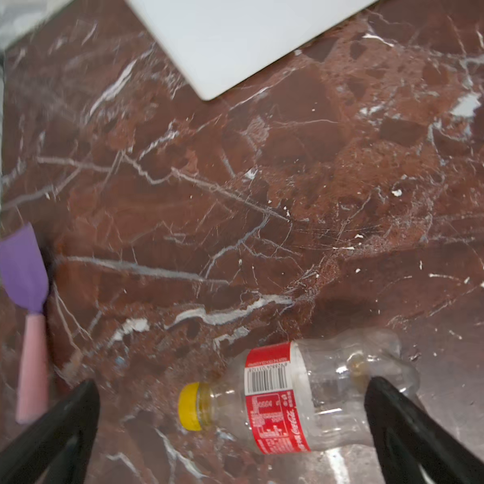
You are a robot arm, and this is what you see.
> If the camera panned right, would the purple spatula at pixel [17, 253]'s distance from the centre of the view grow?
Yes.
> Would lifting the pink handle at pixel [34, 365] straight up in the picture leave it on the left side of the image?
Yes.
